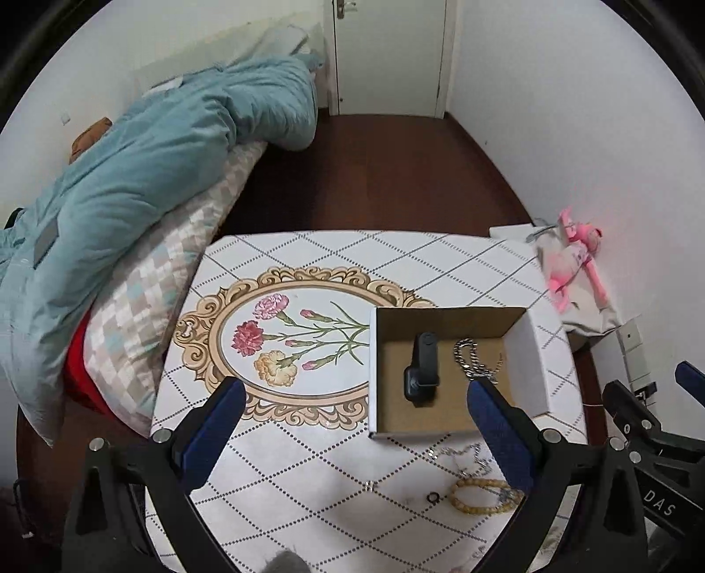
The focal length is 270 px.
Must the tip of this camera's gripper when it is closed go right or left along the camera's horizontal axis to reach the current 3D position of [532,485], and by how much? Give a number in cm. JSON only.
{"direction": "right", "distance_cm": 4.9}

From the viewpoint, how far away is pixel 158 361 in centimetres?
32.8

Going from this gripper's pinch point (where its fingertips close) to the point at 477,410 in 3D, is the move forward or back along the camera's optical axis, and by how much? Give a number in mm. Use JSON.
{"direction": "back", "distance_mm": 35}

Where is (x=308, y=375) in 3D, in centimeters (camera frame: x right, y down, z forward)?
(-5.2, 8.4, 29.0)

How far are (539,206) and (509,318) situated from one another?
0.955 m

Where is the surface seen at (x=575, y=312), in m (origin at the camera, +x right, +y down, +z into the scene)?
(0.605, 0.035, 0.561)

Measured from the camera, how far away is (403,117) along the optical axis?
1.715 meters

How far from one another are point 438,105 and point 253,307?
7.143ft

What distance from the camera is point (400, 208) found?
110.7cm

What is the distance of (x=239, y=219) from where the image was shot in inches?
43.03

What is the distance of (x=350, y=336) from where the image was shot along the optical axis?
1.038 feet

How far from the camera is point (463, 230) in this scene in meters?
1.042

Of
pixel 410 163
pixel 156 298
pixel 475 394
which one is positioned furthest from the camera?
pixel 410 163

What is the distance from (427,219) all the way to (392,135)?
868mm

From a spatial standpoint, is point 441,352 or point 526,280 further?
point 526,280

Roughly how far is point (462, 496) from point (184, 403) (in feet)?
1.097

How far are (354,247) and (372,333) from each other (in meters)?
0.184

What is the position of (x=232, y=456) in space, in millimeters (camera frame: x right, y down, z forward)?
(-133, 171, 237)

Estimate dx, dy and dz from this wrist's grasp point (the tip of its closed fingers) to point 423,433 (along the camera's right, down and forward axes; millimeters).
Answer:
(56, 75, 67)

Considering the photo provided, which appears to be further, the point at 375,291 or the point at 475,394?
the point at 375,291

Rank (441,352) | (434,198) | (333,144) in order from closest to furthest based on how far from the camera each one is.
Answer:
(441,352) → (434,198) → (333,144)

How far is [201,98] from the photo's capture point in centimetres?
39.0

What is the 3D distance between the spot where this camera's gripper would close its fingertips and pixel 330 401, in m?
0.164

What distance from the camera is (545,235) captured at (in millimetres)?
715

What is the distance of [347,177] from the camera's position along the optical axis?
123.8 cm

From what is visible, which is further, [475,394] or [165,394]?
[165,394]

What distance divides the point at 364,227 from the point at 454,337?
0.815 metres
